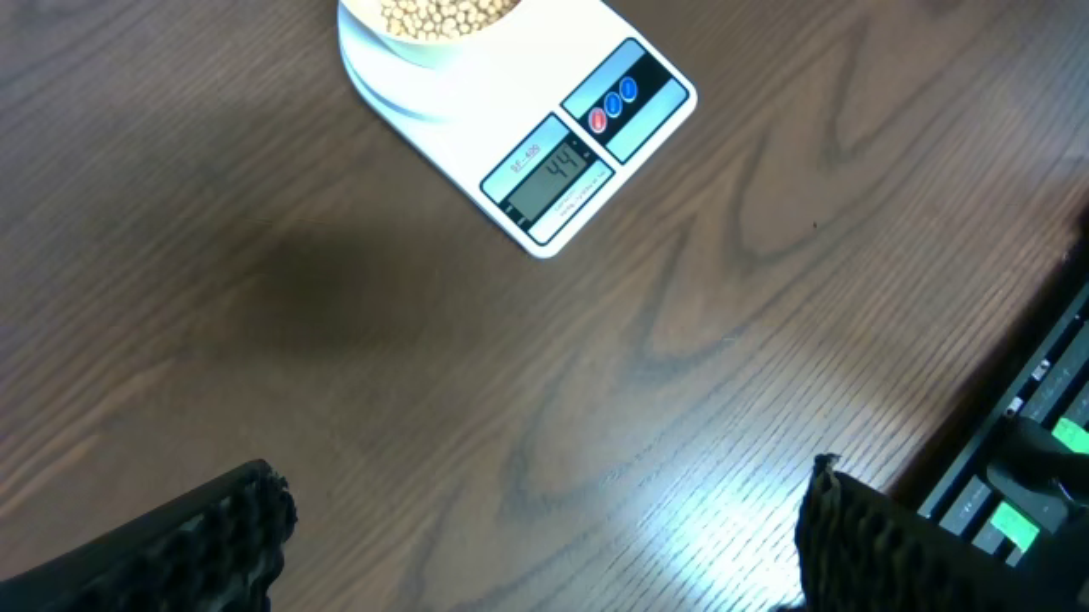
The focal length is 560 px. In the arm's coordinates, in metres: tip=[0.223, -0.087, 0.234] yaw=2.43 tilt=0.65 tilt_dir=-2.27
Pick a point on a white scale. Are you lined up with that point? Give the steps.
White scale: at (538, 119)
Going straight down, the gripper lands at: (549, 439)
Offset right in the picture ~ -0.008 m
Offset up in the picture ~ 0.193 m
Picture right, in the arm's axes = (cos(yaw), sin(yaw)) = (cos(2.43), sin(2.43)) = (-0.757, 0.653)
Picture up, in the arm's axes = (-sin(yaw), cos(yaw)) = (-0.653, -0.757)
Move = offset right * picture right + offset up * picture up = -0.008 * (-0.757, 0.653) + 0.193 * (-0.653, -0.757) = (-0.120, -0.151) m
New position = tip + move = (0.223, -0.087) + (-0.120, -0.151) = (0.103, -0.238) m
Length of the move = sqrt((-0.120)**2 + (-0.151)**2) = 0.193 m
Lined up (within 0.02 m)? 0.193 >= 0.02, so no
